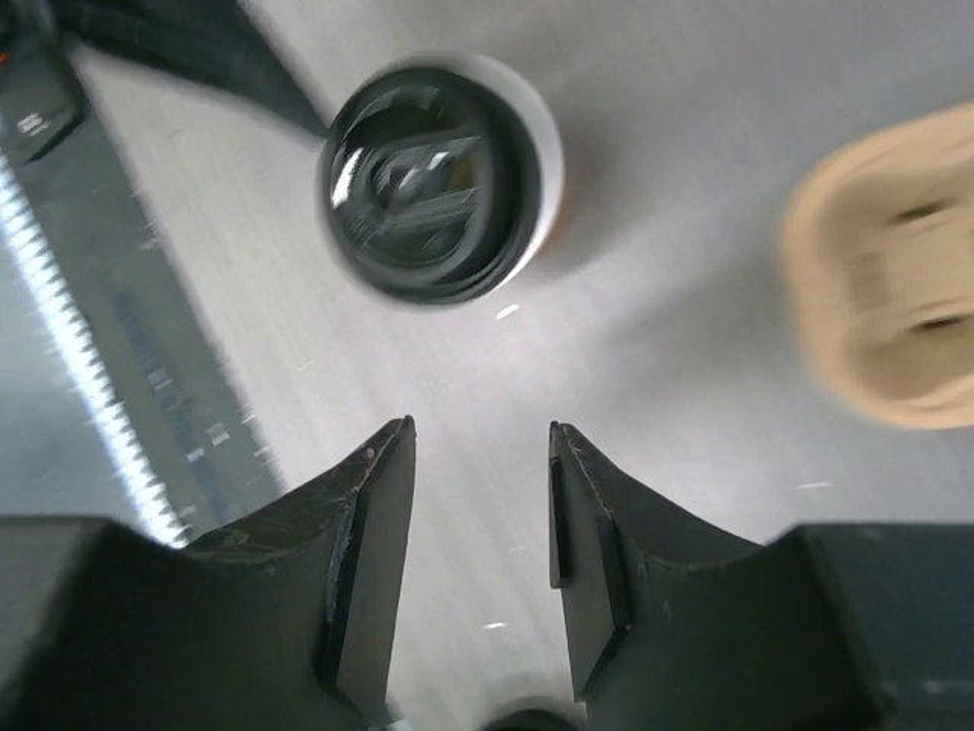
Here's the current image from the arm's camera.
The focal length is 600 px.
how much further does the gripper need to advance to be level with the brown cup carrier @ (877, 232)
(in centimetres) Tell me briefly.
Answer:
Close to 11.0cm.
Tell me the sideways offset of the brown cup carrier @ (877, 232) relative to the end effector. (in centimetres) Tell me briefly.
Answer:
Around 15.7cm to the right.
